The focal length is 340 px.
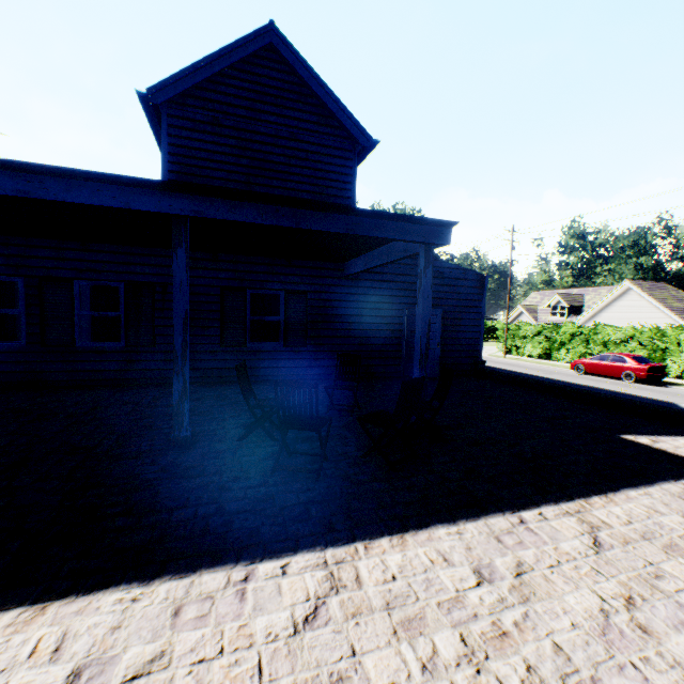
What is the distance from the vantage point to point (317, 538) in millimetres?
2891

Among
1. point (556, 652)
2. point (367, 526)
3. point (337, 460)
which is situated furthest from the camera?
point (337, 460)

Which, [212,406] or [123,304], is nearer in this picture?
[212,406]

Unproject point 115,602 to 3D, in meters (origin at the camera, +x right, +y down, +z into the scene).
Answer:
(-1.45, 1.67, 2.20)

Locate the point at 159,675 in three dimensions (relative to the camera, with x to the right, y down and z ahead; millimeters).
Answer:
(-937, 1718, 1759)

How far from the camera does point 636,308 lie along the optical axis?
107 feet

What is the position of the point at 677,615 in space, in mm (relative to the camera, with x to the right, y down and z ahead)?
(2179, 1776, 2225)

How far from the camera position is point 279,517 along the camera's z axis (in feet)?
10.4

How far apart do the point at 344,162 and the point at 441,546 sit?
1013cm

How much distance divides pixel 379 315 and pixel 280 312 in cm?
314

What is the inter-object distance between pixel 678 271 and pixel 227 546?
9632 cm

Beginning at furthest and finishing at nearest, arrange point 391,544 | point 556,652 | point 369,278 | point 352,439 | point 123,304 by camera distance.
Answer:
point 369,278 > point 123,304 > point 352,439 > point 391,544 > point 556,652

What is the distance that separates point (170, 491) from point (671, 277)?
298 ft

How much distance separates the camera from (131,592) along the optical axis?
2.27 metres

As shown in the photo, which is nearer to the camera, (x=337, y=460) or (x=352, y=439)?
(x=337, y=460)

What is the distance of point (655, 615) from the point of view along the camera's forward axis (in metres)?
2.22

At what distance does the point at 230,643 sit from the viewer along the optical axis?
194 cm

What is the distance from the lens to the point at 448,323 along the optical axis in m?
11.7

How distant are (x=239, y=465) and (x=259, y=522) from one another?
1259 millimetres

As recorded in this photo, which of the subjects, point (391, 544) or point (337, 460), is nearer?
point (391, 544)

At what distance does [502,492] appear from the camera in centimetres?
377

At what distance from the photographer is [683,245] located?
63844 millimetres

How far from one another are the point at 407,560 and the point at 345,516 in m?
0.74
